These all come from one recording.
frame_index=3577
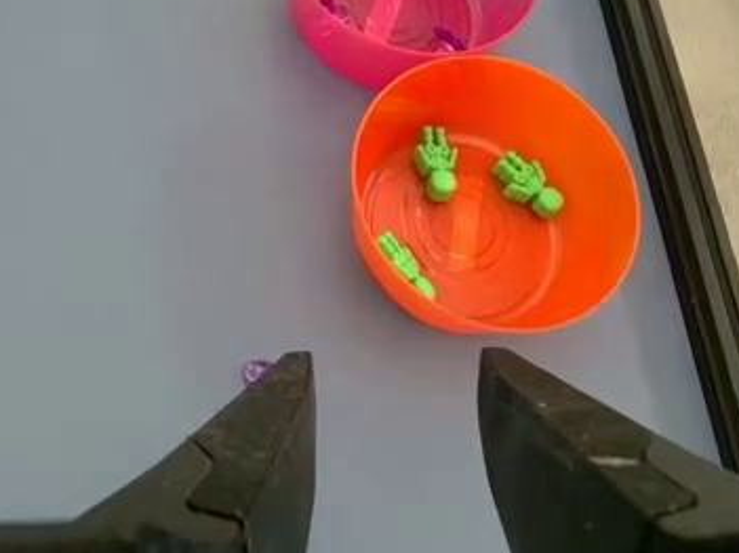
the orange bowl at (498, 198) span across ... 115 mm.
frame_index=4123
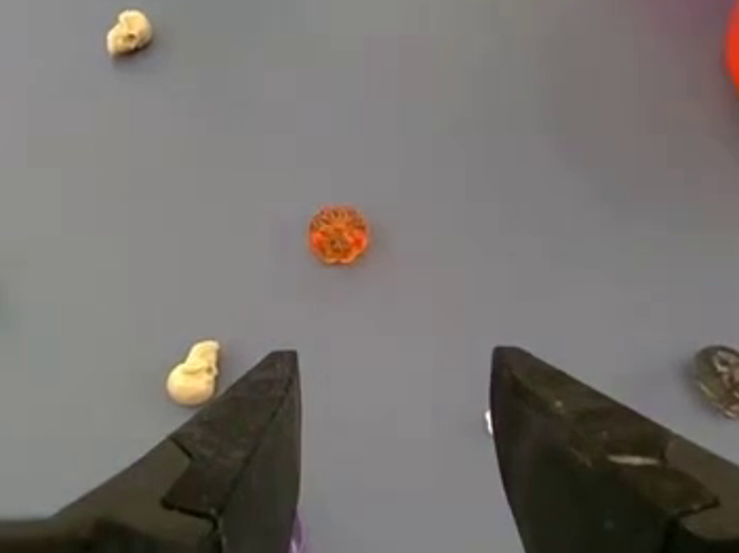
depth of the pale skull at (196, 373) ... 240 mm.
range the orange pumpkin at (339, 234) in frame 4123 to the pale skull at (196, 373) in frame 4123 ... 76 mm.
